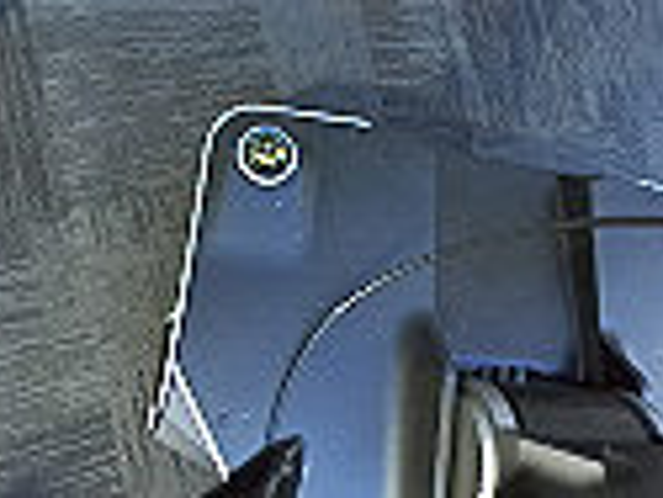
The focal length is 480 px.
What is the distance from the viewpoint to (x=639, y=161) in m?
0.870

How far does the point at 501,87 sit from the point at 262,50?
1.339 ft

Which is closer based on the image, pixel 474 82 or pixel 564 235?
pixel 564 235

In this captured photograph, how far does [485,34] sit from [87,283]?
29.33 inches

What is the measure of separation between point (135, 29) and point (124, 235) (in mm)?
293

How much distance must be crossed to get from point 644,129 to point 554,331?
2.097ft

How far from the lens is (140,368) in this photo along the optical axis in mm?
654

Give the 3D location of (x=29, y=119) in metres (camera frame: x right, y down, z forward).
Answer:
(-0.392, -0.169, 0.646)

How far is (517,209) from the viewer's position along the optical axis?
486mm

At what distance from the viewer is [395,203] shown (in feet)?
1.470

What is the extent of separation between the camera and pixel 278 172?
421mm

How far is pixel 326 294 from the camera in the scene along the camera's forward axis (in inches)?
16.43

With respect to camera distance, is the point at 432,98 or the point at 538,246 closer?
the point at 538,246

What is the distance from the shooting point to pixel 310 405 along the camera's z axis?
400 millimetres

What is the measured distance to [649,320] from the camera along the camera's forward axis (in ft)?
1.611

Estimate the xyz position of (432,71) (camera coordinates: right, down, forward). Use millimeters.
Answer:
(169, -296, 791)

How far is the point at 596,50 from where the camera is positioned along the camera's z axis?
0.871 m

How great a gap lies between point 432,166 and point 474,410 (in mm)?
234

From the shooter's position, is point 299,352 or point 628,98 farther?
point 628,98

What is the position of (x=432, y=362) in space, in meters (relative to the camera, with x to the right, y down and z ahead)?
(0.091, 0.102, 0.419)

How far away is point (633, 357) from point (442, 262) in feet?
0.768
